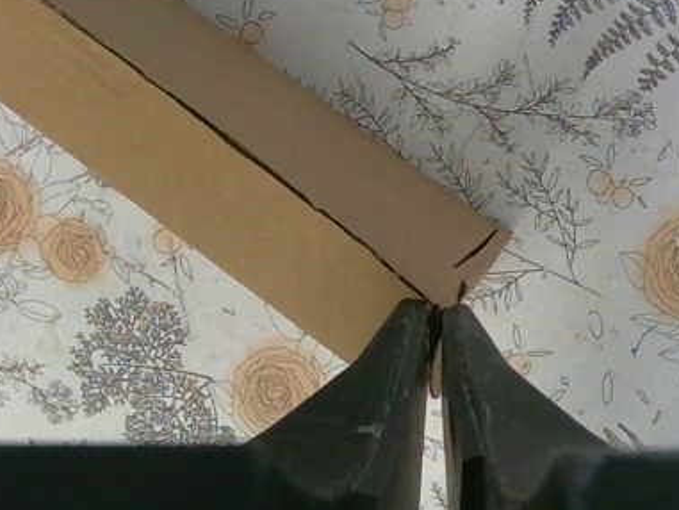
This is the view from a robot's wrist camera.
how far apart the surface at (173,24) and the surface at (462,352)
(in millimeters) 191mm.
Tell me whether the surface at (638,398) is closer to the camera than the surface at (462,352). Reply YES or NO. NO.
Which is further off, the surface at (65,214) or the surface at (173,24)? The surface at (65,214).
Give the depth of the surface at (104,188) relative to the camera. (in millimeters) 335mm.
Tell me if the surface at (262,127) is nearer to the camera than 90mm. Reply YES or NO. NO.
Camera-to-surface at (154,90) range (millimeters)? 176mm.
